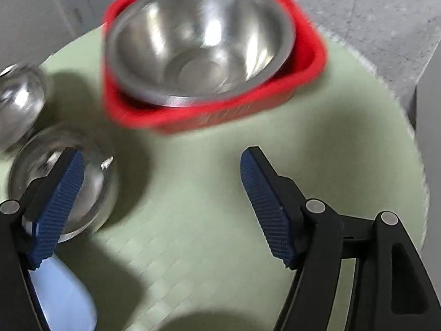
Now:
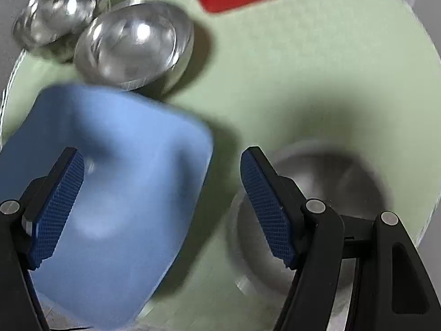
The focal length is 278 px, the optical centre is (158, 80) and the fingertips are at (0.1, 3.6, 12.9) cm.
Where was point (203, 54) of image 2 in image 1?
[139, 188]
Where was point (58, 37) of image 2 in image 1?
[8, 133]
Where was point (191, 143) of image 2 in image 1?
[74, 320]
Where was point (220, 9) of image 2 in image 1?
[168, 133]
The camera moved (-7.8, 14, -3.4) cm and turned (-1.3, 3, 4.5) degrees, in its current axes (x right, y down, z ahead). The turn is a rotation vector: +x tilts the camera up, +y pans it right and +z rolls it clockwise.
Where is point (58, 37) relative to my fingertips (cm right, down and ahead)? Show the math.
In image 1: (8, 133)
Lens distortion: too large to triangulate
Depth ~ 30.3 cm
Right of the camera ~ -11.6 cm
Down from the camera ~ -5.0 cm
Offset = (right, down, depth) - fingertips = (-11.6, -5.0, 30.3) - (0.1, 3.6, 12.9) = (-11.7, -8.6, 17.4) cm
Between the fingers? no
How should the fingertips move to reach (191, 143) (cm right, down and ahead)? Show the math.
In image 1: (74, 320)
Lens distortion: too large to triangulate
Depth ~ 19.3 cm
Right of the camera = (x - centre x) * depth / focal length = (191 - 158) * 19.3 / 278 = 2.3 cm
Down from the camera = (y - centre y) * depth / focal length = (143 - 80) * 19.3 / 278 = 4.4 cm
Offset = (right, down, depth) - fingertips = (2.3, 4.4, 19.3) - (0.1, 3.6, 12.9) = (2.2, 0.8, 6.4) cm
Between the fingers? no
